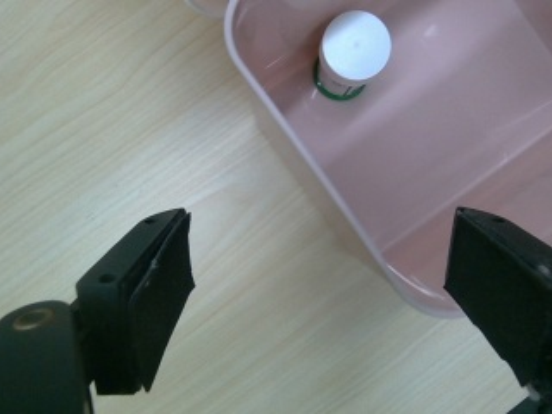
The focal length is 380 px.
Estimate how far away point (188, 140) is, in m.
0.27
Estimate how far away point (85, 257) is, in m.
0.27
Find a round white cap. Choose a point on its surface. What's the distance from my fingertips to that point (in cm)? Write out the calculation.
Where the fingertips would meet: pixel (315, 232), depth ≈ 11.4 cm
Round white cap: pixel (357, 42), depth ≈ 21.5 cm
Ahead = object depth - fingertip depth = 21.5 - 11.4 = 10.1 cm
Right of the fingertips ≈ 3.3 cm
Down from the fingertips ≈ -10.2 cm
Distance = √(ahead² + right² + down²) = √(10.1² + 3.3² + (-10.2)²) = 14.7 cm
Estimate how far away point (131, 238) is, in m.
0.08
